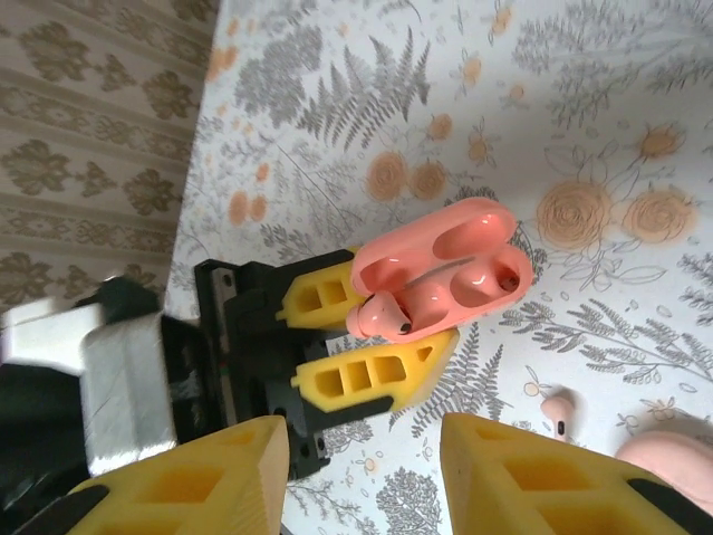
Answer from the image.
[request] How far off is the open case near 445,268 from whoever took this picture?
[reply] Depth: 16 centimetres.
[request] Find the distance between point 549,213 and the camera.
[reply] That's 26 centimetres.
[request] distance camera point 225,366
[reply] Maybe 18 centimetres.
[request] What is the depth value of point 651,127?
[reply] 23 centimetres or so.
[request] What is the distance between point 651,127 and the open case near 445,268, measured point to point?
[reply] About 16 centimetres.
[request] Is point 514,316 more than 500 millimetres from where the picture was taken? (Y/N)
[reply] N
